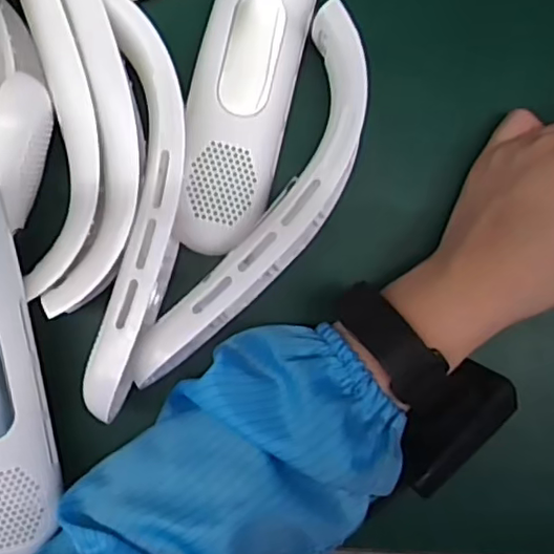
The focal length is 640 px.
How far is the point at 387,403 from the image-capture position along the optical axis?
0.284 m

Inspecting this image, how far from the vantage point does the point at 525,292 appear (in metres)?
0.286

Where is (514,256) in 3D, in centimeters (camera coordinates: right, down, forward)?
(10.7, -0.9, 28.7)

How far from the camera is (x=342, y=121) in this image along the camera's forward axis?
296 millimetres

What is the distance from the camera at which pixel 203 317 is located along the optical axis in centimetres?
28.9

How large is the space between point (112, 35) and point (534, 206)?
202mm

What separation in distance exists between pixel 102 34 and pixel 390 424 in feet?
0.708

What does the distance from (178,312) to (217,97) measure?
10.7 cm

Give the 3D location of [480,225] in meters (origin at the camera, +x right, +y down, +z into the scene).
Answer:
(0.095, -0.024, 0.301)

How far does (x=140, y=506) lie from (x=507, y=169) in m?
0.228

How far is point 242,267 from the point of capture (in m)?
0.292

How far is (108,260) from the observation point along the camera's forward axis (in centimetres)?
29.4

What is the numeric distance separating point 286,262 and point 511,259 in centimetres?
11.2

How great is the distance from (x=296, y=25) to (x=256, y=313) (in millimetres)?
145

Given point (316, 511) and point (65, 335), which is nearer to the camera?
point (316, 511)

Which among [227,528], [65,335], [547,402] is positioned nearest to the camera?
[227,528]

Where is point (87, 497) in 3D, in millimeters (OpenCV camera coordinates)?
(-89, 103, 292)

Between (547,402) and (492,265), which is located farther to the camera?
(547,402)

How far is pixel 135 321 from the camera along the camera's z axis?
0.285 meters

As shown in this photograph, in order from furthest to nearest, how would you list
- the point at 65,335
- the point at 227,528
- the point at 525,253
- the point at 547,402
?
the point at 547,402
the point at 65,335
the point at 525,253
the point at 227,528

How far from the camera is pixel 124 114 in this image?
0.943 ft

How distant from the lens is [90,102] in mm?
290

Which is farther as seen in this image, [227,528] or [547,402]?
[547,402]
